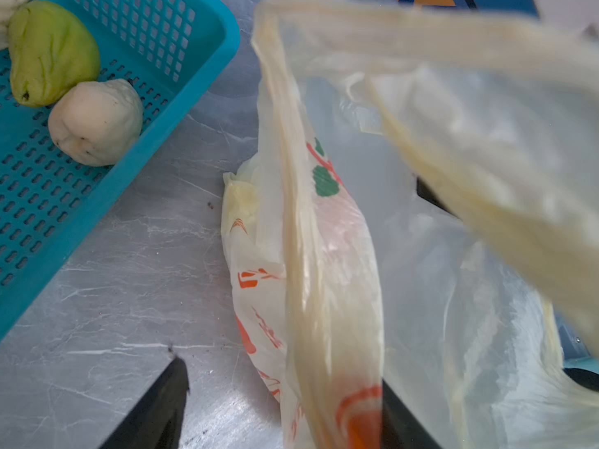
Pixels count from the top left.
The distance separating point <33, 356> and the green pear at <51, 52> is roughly 23.2 cm.
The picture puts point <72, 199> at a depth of 23.4 cm.
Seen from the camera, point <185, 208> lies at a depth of 28.6 cm.
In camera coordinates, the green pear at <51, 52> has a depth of 19.8 cm.
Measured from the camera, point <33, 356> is 20.5 cm away.
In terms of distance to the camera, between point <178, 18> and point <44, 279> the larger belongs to point <178, 18>.
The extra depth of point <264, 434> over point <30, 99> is 9.2 cm.
